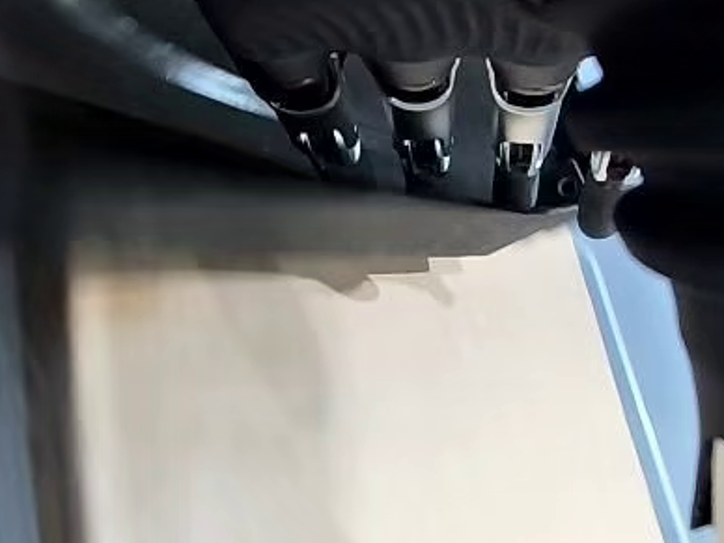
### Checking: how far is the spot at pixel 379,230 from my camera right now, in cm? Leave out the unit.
17.1

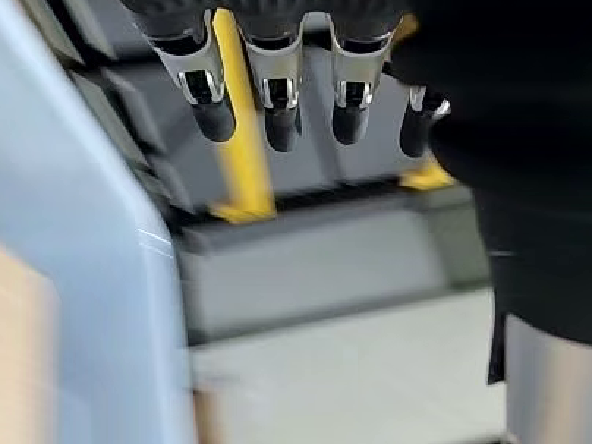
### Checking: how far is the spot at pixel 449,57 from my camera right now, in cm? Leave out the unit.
6.1

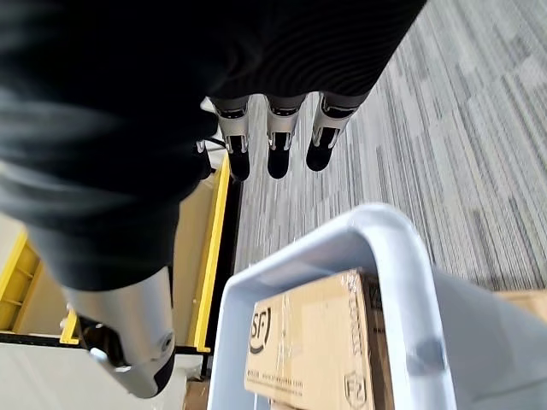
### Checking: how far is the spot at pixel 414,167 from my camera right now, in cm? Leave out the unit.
66.1

